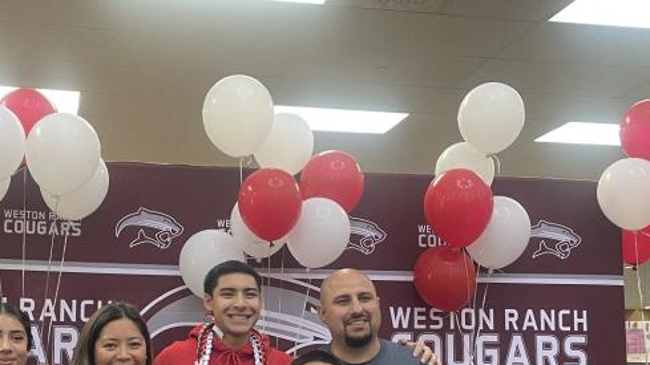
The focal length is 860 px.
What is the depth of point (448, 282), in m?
3.38
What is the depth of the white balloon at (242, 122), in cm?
305.9
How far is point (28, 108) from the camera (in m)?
3.28
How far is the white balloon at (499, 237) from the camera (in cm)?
329.5
